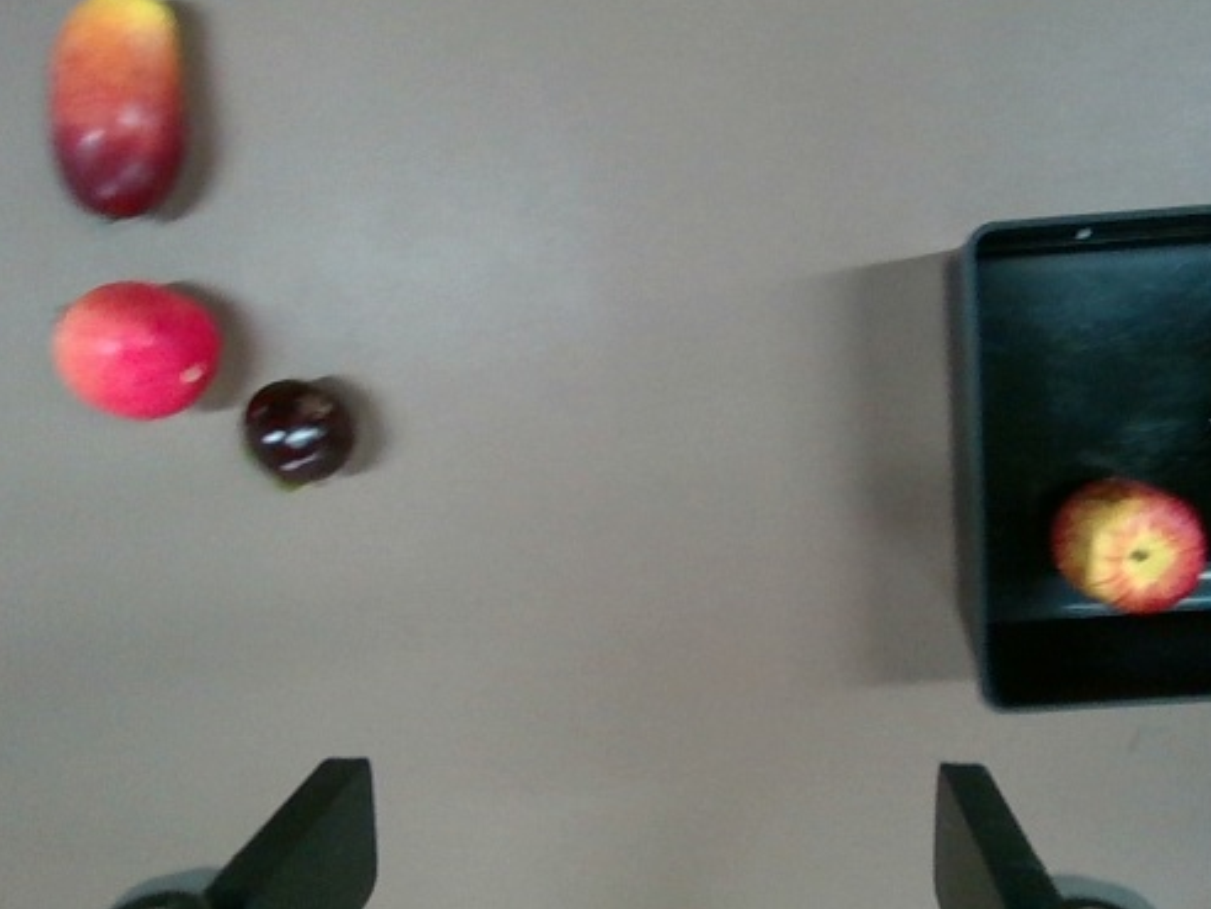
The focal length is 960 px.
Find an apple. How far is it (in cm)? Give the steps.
Location: (1131, 545)
Edges: (1101, 599), (1156, 489)
Apparent size = √((1156 - 1101)² + (599 - 489)²) = 123 px
True size ≈ 6.5 cm
Distance = focal length × true size / apparent size = 960 × 6.5 / 123 = 50.7 cm
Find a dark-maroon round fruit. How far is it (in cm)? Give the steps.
Location: (299, 429)
Edges: (258, 391), (336, 470)
Apparent size = √((336 - 258)² + (470 - 391)²) = 111 px
True size ≈ 6.0 cm
Distance = focal length × true size / apparent size = 960 × 6.0 / 111 = 51.9 cm
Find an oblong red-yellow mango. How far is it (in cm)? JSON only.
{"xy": [119, 97], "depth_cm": 49.9}
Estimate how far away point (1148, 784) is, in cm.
59.0
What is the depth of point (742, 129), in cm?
53.2
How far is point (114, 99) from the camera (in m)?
0.499
